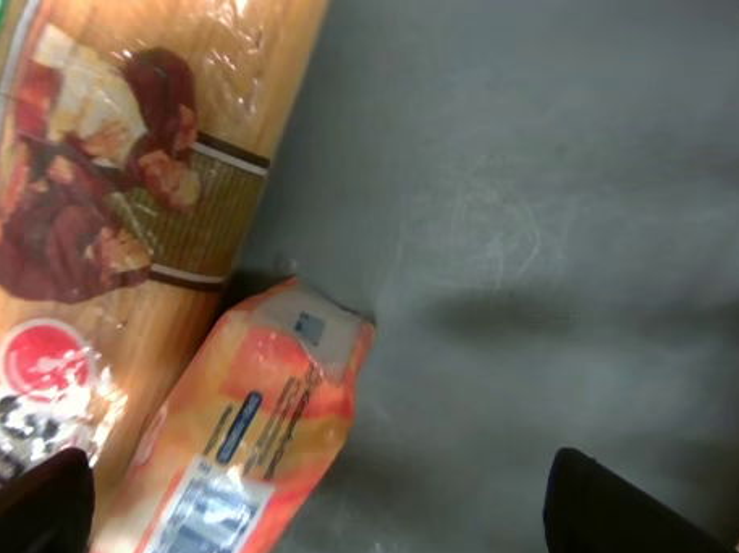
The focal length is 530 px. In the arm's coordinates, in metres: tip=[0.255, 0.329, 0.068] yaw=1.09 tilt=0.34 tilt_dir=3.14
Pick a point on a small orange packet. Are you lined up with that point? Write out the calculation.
Small orange packet: pixel (246, 435)
Where the gripper would land: (308, 471)
Gap right in the image ≈ -0.011 m
Gap up in the image ≈ 0.008 m
Image right, in the arm's axes = (cos(yaw), sin(yaw)) = (cos(1.09), sin(1.09)) = (0.462, 0.887)
Image up, in the arm's axes = (-sin(yaw), cos(yaw)) = (-0.887, 0.462)
Move = gap right × image right + gap up × image up = -0.011 × (0.462, 0.887) + 0.008 × (-0.887, 0.462) = (-0.012, -0.006) m
Target = tip + move = (0.255, 0.329) + (-0.012, -0.006) = (0.243, 0.323) m
Distance to move = √((-0.012)² + (-0.006)²) = 0.013 m
Lined up (within 0.02 m)? 0.013 < 0.02, so yes
